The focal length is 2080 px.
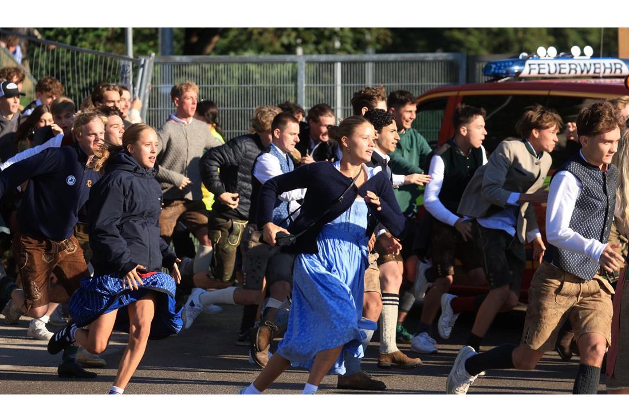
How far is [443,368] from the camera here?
14907 mm

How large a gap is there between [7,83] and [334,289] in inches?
363

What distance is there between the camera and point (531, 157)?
1462 centimetres

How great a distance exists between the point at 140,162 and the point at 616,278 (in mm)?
3068

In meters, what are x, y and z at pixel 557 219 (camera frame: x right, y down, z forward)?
(1.23, 0.05, 10.51)

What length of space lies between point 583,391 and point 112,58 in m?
13.8

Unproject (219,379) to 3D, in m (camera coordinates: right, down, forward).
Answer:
(-0.64, 1.15, 14.06)

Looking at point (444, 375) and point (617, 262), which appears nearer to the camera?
point (617, 262)

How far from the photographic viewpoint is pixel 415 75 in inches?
991

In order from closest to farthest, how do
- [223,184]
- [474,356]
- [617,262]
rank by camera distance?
[617,262], [474,356], [223,184]

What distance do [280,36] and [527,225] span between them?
35.5 metres

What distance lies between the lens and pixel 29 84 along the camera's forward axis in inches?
1005

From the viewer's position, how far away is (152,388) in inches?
526

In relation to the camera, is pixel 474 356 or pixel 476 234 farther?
pixel 476 234

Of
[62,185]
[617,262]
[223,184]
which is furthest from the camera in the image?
[223,184]

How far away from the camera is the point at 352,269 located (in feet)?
38.9

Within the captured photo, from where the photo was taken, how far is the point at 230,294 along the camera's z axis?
16.5 metres

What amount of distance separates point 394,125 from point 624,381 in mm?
4042

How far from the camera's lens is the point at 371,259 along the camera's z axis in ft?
46.1

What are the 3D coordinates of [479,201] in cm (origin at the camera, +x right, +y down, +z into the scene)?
(119, -6, 1490)

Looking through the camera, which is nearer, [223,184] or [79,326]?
[79,326]

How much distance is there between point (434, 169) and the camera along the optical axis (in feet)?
50.4

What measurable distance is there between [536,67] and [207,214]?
11.4 ft
